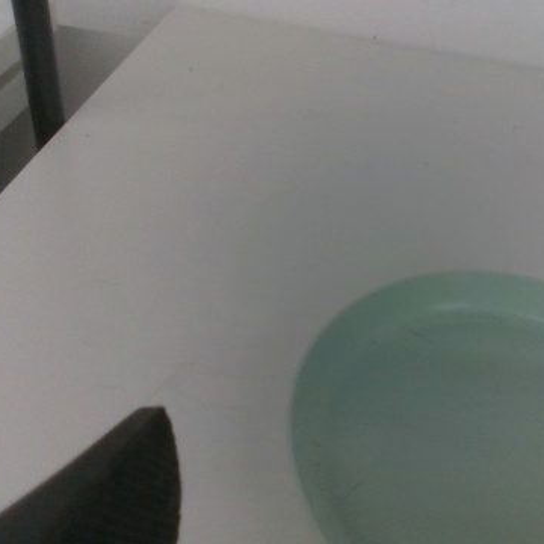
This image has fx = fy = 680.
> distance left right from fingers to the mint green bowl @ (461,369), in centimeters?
right by 3.6 cm
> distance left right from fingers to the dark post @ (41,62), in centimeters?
left by 18.1 cm
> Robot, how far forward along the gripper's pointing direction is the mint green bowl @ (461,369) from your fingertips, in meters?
0.163 m
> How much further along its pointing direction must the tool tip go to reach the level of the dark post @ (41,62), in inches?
11.6 in
